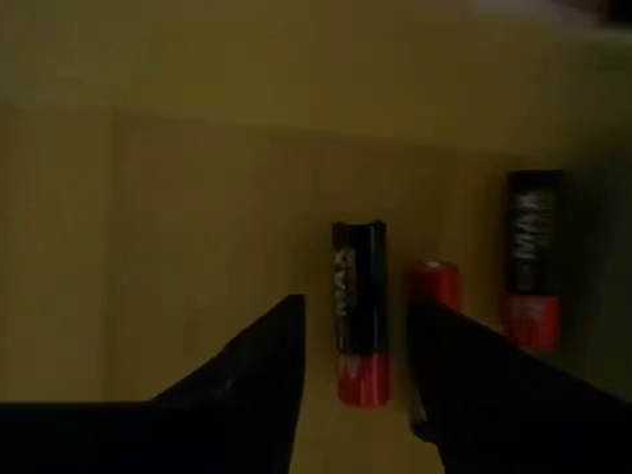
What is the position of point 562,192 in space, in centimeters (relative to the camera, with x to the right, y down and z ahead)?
(7.7, -1.4, 13.3)

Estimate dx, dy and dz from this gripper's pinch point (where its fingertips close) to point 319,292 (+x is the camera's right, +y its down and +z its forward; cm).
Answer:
(-0.9, -0.2, 2.0)

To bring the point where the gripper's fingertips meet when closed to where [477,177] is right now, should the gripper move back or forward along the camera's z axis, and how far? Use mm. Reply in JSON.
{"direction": "forward", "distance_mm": 21}

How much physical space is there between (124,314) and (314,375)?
5.9 centimetres

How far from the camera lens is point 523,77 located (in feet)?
0.425

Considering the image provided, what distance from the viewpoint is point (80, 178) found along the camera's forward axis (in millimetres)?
118

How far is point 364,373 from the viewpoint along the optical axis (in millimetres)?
102

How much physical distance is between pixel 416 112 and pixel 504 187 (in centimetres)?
3.6

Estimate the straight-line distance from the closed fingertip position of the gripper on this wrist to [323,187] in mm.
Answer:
38

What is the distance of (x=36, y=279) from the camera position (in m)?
0.119

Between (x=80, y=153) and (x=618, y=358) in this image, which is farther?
(x=618, y=358)

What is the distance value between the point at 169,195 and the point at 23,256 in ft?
0.145

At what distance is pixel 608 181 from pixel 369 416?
4.19 inches

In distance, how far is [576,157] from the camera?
133 millimetres

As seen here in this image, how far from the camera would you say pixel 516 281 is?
0.407 ft

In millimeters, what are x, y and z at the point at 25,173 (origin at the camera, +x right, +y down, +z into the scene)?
(-80, -18, 116)

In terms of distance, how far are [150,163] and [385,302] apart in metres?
0.075

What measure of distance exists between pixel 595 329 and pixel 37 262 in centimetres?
17.2

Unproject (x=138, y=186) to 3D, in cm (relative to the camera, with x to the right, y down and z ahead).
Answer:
(-5.0, -1.4, 12.0)

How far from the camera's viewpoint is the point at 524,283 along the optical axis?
123 mm

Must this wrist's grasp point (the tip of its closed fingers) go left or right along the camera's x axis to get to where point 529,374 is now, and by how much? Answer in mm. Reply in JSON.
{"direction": "right", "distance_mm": 22}

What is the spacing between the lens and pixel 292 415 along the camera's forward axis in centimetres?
8.4

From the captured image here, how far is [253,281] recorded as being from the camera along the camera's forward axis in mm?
126
